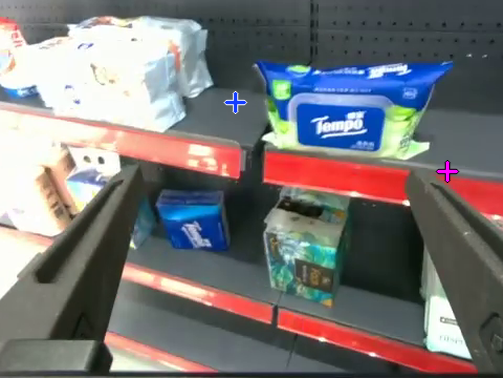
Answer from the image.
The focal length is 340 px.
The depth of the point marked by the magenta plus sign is 38.5 cm.
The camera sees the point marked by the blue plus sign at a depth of 55.9 cm.
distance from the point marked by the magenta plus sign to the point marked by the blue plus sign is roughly 32.1 cm
